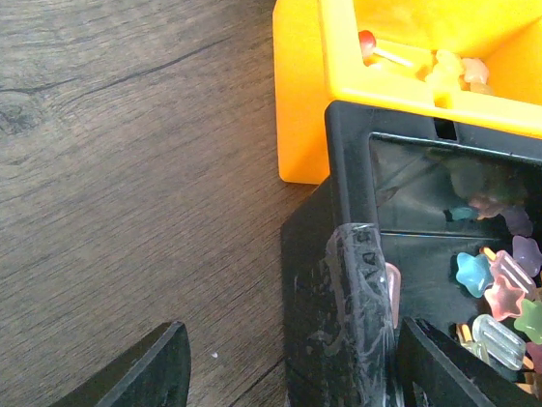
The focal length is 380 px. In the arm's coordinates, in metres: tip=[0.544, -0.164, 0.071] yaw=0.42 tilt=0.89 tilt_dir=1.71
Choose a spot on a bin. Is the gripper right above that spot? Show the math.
Bin: pixel (493, 15)
Where the gripper would land: (247, 351)
Gap right in the image ~ 0.120 m
Gap up in the image ~ 0.170 m
Image right, in the arm's axes = (cos(yaw), sin(yaw)) = (cos(0.42), sin(0.42)) = (0.913, 0.408)
Image up, in the arm's axes = (-sin(yaw), cos(yaw)) = (-0.408, 0.913)
Move = gap right * image right + gap up * image up = 0.120 * (0.913, 0.408) + 0.170 * (-0.408, 0.913) = (0.040, 0.204) m
Target = tip + move = (0.544, -0.164) + (0.040, 0.204) = (0.584, 0.040) m
Length of the move = sqrt(0.040**2 + 0.204**2) = 0.208 m
Lined up (within 0.02 m)? 0.208 >= 0.02, so no
